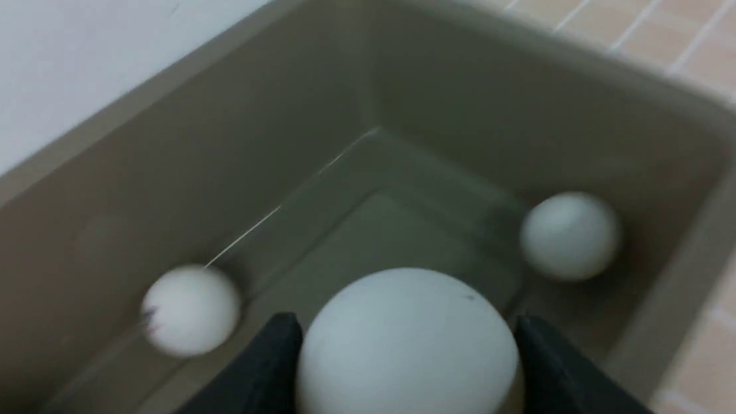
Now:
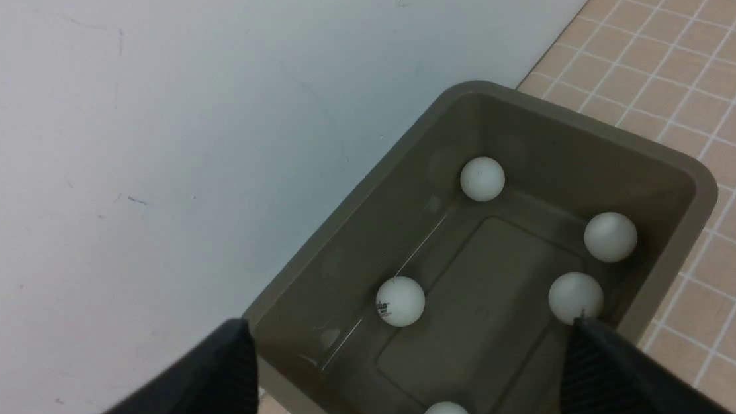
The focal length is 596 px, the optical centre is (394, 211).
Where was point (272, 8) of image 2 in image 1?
out of view
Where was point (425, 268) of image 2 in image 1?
[256, 269]
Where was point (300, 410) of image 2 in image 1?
out of view
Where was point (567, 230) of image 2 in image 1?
[501, 222]
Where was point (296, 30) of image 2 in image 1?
out of view
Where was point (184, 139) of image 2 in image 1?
out of view
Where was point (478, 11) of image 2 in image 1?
out of view
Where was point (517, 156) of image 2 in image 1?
[428, 94]
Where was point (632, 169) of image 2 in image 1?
[618, 109]
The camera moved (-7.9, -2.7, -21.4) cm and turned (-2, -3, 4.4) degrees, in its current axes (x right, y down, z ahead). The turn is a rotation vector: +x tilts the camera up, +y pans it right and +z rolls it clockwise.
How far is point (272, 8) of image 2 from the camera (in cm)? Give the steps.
Same point in image 1: out of view, so can't triangulate
Depth by eye: about 32.5 cm
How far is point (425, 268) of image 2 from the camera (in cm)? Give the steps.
Same point in image 1: (256, 269)
Lens distortion: small
Corrected for the turn = (256, 269) rotated by (2, 3, -4.4) degrees = (293, 257)
Parallax in x = 293 - 425 = -132 px
Pixels from centre = 293 - 394 = -101 px
Depth = (focal length * move right - pixels from centre * move ahead) / parallax = (596 * (-7.9) - (-101) * (-21.4)) / (-132) = (-4708.4 - 2161.4) / (-132) = -6869.8 / (-132) = 52.0 cm
